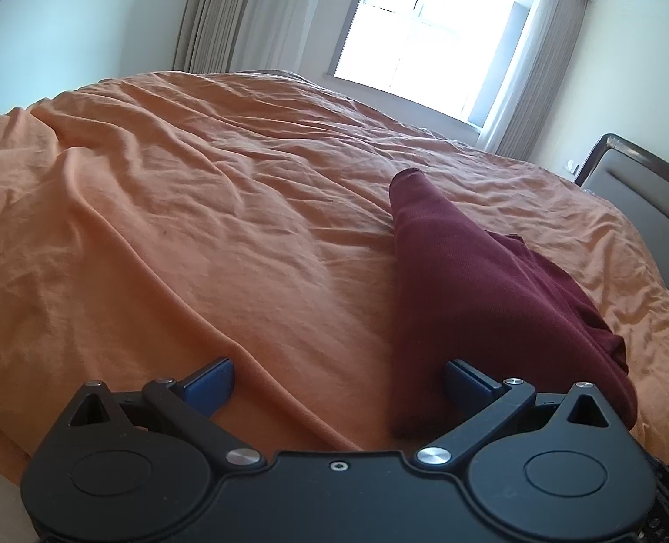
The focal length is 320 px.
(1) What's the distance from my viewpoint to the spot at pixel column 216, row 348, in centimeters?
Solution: 14.6 centimeters
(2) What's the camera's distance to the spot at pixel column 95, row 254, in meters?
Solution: 0.160 meters
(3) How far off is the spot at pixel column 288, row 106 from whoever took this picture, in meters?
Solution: 0.571 meters
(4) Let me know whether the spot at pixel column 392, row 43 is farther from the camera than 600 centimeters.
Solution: no
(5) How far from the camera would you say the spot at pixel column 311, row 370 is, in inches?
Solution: 6.3 inches
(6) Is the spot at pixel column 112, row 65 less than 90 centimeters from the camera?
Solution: no
